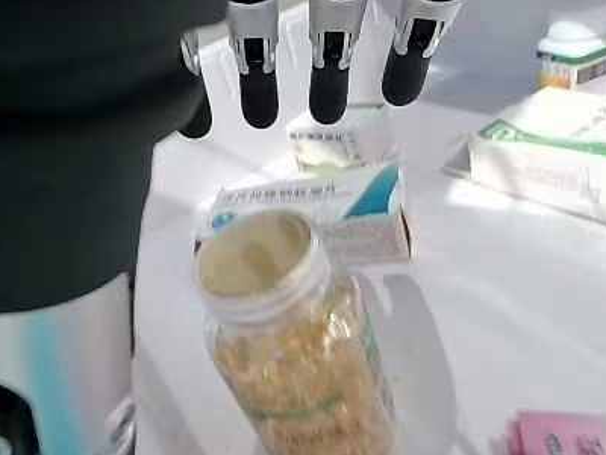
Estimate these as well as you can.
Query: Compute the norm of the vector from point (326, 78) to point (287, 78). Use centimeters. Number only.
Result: 22.1
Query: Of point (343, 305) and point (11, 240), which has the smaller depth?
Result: point (11, 240)
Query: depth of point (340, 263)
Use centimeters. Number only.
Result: 26.1
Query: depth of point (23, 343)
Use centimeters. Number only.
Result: 6.1
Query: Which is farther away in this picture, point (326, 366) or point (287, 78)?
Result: point (287, 78)
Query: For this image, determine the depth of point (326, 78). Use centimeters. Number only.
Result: 15.3
